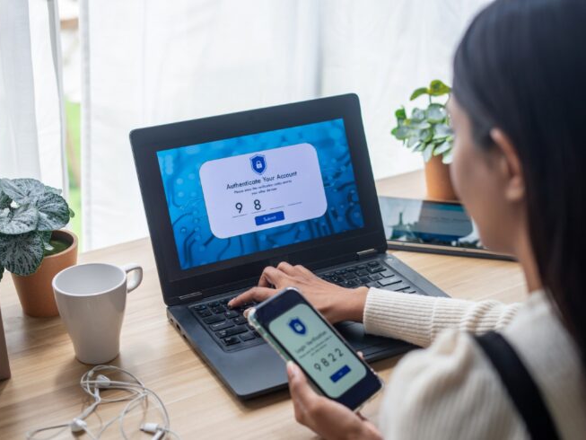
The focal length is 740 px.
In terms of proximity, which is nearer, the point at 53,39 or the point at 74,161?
the point at 53,39

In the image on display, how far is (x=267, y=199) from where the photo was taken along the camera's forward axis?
3.80ft

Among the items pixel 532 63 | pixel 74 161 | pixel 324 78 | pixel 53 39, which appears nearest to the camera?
pixel 532 63

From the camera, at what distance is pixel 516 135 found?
59 cm

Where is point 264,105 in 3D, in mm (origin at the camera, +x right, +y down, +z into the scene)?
(-67, -267, 1728)

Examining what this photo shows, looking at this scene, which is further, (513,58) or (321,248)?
(321,248)

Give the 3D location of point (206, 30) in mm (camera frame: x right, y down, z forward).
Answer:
(-183, -404, 1575)

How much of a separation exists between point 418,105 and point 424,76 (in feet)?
0.32

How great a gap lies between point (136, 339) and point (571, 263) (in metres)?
0.66

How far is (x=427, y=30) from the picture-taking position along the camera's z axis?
6.37 feet

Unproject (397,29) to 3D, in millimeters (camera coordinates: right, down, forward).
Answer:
(267, -485, 1876)

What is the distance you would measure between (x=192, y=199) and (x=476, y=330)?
45cm

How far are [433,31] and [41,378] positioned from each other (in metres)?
1.40

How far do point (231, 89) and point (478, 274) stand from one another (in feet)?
2.42

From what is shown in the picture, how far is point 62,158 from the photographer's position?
4.99 ft

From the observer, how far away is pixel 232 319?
1.05m

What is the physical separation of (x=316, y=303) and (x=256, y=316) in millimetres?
203

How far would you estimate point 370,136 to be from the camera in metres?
1.99

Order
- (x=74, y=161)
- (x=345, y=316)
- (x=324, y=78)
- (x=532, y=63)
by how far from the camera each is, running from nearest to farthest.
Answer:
(x=532, y=63), (x=345, y=316), (x=324, y=78), (x=74, y=161)

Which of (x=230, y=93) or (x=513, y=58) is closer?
(x=513, y=58)

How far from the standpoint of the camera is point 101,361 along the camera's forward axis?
100 centimetres

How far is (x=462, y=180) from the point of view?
687mm

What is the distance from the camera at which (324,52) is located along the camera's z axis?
70.9 inches
